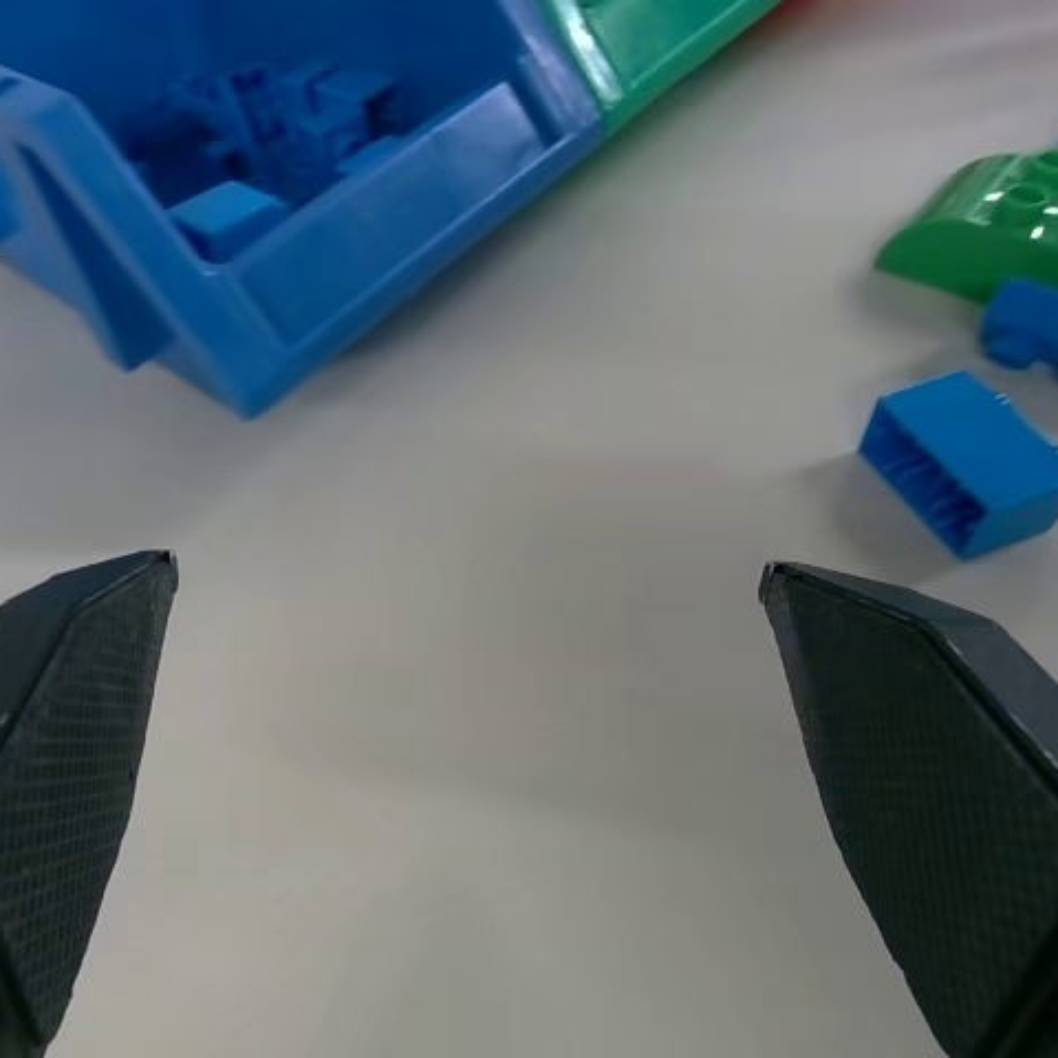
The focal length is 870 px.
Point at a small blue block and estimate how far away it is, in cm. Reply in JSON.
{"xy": [951, 441], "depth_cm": 15.9}
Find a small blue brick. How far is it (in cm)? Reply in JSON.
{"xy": [230, 214], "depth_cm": 18.3}
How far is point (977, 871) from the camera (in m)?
0.066
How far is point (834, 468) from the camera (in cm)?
17.3
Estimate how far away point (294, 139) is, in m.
0.248
